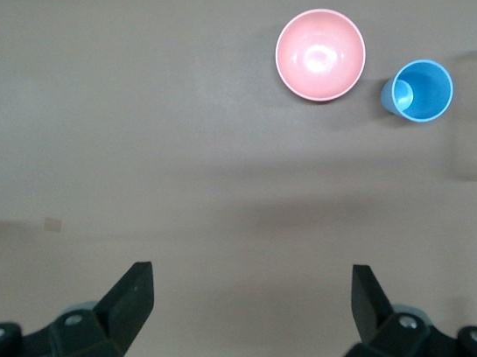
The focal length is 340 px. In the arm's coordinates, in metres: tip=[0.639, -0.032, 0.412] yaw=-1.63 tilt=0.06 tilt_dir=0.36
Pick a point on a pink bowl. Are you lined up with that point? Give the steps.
Pink bowl: at (319, 54)
Spot straight below the gripper: (275, 169)
Gap right in the image ~ 0.075 m
Gap up in the image ~ 0.189 m
Image right, in the arm's axes = (cos(yaw), sin(yaw)) = (cos(-1.63), sin(-1.63)) = (-0.059, -0.998)
Image up, in the arm's axes = (-sin(yaw), cos(yaw)) = (0.998, -0.059)
Move = gap right * image right + gap up * image up = 0.075 * (-0.059, -0.998) + 0.189 * (0.998, -0.059) = (0.184, -0.086) m
Goal = tip + move = (0.639, -0.032) + (0.184, -0.086) = (0.823, -0.118) m
Length of the move = sqrt(0.184**2 + (-0.086)**2) = 0.203 m
Lined up (within 0.02 m)? 0.203 >= 0.02, so no
